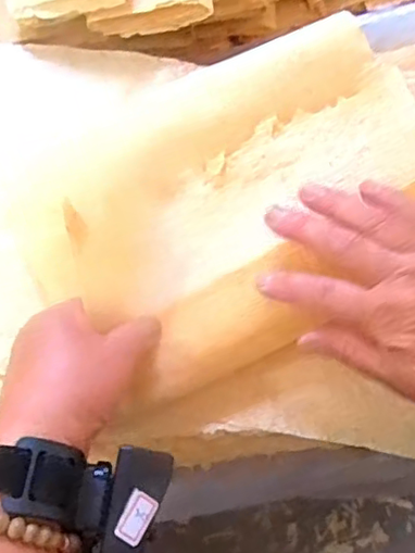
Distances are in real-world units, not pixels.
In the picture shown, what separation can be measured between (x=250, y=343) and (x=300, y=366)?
0.04 metres

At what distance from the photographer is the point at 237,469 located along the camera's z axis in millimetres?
508

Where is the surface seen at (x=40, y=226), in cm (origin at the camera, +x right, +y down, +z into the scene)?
(-11.6, -3.4, 45.5)

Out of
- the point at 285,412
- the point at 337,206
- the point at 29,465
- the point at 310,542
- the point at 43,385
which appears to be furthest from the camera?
the point at 310,542

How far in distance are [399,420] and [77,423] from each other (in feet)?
0.69

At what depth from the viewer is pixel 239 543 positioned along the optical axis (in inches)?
35.91

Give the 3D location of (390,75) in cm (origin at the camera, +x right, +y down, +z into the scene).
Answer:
(11.7, -12.8, 41.2)

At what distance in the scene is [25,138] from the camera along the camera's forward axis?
0.49 metres

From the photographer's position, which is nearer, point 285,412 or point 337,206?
point 337,206

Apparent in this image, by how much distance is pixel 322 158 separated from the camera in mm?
417

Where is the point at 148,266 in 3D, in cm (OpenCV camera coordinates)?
(-4.0, -0.6, 43.5)

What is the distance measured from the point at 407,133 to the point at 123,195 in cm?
19.4

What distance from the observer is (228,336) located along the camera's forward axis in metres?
0.40

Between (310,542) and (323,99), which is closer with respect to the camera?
(323,99)

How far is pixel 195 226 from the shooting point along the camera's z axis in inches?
17.08

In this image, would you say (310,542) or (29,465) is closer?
(29,465)

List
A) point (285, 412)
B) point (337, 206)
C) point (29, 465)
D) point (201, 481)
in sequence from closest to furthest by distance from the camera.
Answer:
point (29, 465)
point (337, 206)
point (285, 412)
point (201, 481)

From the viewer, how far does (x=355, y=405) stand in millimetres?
408

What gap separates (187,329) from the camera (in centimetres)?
41.0

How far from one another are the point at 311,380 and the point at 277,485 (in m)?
0.14

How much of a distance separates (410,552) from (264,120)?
0.73 meters

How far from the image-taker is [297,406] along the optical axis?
411mm

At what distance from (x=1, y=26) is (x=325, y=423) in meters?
0.41
